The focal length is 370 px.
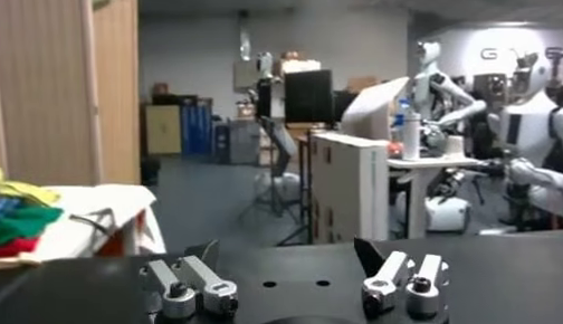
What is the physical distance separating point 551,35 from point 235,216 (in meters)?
7.071

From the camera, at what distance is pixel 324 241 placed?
190.2 centimetres

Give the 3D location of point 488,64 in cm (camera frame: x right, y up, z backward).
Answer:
(400.4, 188.9, -711.8)

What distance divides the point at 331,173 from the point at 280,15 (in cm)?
653.0

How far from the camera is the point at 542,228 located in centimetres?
208.2

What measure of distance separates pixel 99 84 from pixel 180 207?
2.005m

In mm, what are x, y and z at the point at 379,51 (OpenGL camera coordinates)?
(1979, 2233, -7466)

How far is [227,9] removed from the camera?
756.4 cm

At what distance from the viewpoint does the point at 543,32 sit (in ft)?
22.614

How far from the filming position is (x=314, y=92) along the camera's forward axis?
88.03 inches

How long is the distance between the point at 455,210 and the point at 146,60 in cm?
704.8

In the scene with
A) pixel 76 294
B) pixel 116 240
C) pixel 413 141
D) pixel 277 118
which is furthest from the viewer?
pixel 277 118

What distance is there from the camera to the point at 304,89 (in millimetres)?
2255

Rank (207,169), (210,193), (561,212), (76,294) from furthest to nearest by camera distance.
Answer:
(207,169) > (210,193) > (561,212) > (76,294)

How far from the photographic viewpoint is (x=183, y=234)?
299.0cm

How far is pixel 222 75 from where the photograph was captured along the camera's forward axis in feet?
25.855

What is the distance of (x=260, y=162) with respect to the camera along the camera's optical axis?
6.335 m

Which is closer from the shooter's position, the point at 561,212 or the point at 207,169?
the point at 561,212

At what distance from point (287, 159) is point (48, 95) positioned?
236.0cm

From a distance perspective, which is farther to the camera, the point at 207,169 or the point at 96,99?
the point at 207,169

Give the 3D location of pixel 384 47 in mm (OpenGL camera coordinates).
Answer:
(2088, 2318, -7449)

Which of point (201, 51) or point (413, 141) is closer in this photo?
point (413, 141)

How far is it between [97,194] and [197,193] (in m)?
3.346
